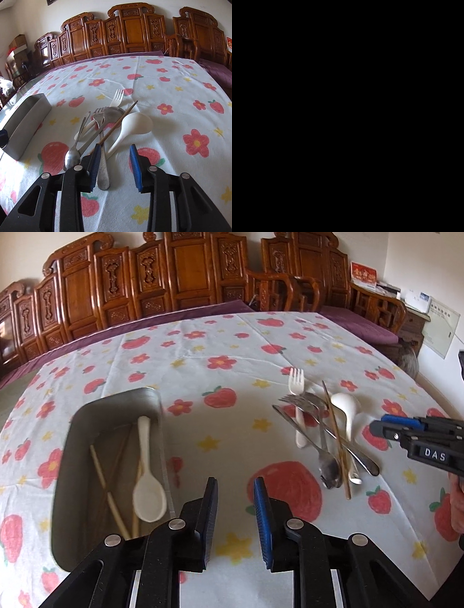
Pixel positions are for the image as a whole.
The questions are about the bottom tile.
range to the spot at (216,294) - 1115 millimetres
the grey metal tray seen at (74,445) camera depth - 203 millimetres
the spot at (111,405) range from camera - 248 millimetres
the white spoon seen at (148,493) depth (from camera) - 190 millimetres
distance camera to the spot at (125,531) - 167 millimetres
